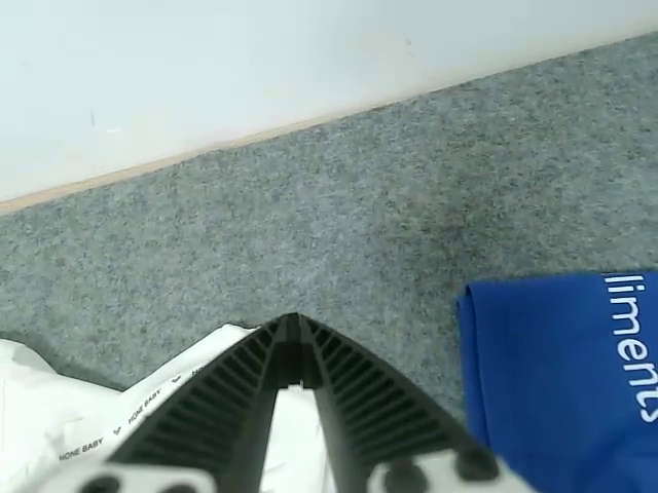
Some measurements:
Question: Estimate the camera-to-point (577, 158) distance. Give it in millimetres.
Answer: About 312 mm.

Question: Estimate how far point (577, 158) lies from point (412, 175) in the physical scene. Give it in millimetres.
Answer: About 108 mm.

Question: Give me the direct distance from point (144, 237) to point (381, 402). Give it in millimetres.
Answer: About 291 mm.

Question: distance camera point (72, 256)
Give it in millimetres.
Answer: About 346 mm.

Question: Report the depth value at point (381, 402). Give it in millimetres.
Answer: About 94 mm.

